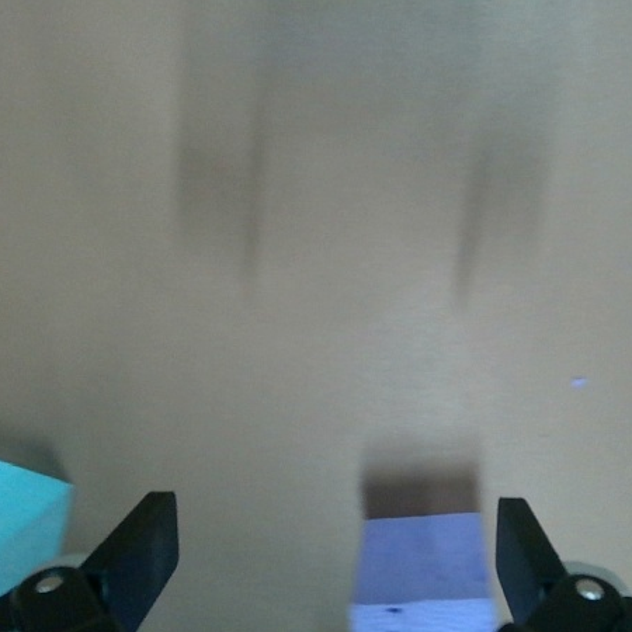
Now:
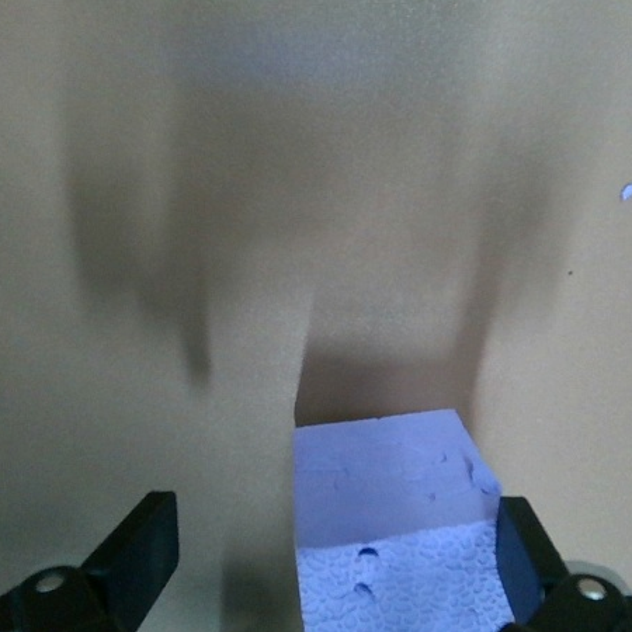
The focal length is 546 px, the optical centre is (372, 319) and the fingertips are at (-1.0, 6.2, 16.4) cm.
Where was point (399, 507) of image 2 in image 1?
[425, 582]
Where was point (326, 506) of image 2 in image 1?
[377, 577]
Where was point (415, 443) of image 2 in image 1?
[441, 536]
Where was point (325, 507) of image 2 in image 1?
[376, 578]
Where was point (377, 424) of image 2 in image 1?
[417, 521]
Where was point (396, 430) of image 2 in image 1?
[429, 526]
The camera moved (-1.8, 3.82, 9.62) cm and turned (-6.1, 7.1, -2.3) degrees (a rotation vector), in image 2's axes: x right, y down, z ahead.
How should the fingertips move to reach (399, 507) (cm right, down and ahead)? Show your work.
In image 1: (425, 582)
Lens distortion: small
Corrected for the turn = (425, 582) rotated by (6.1, -7.1, 2.3) degrees = (347, 513)
Parallax in x = 347 - 399 = -52 px
Pixels from centre = 347 - 372 = -25 px
Depth = (focal length × move right - pixels from centre × move ahead) / parallax = (546 × (-1.8) - (-25) × 9.62) / (-52) = (-982.8 - (-240.5)) / (-52) = -742.3 / (-52) = 14.3 cm
Right of the camera = (x - centre x) × depth / focal length = (399 - 372) × 14.3 / 546 = 0.7 cm
Down from the camera = (y - centre y) × depth / focal length = (507 - 319) × 14.3 / 546 = 4.9 cm
From the fingertips = (right, down, depth) - fingertips = (0.7, 4.9, 14.3) - (-1.0, 6.2, 16.4) = (1.7, -1.3, -2.1) cm
Is that point where the fingertips would close? maybe
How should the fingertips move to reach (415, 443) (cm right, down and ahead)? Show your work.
In image 1: (441, 536)
Lens distortion: small
Corrected for the turn = (441, 536) rotated by (6.1, -7.1, 2.3) degrees = (364, 471)
Parallax in x = 364 - 415 = -51 px
Pixels from centre = 364 - 372 = -8 px
Depth = (focal length × move right - pixels from centre × move ahead) / parallax = (546 × (-1.8) - (-8) × 9.62) / (-51) = (-982.8 - (-76.96)) / (-51) = -905.84 / (-51) = 17.8 cm
Right of the camera = (x - centre x) × depth / focal length = (415 - 372) × 17.8 / 546 = 1.4 cm
Down from the camera = (y - centre y) × depth / focal length = (443 - 319) × 17.8 / 546 = 4.0 cm
From the fingertips = (right, down, depth) - fingertips = (1.4, 4.0, 17.8) - (-1.0, 6.2, 16.4) = (2.4, -2.2, 1.4) cm
Is that point where the fingertips would close? no
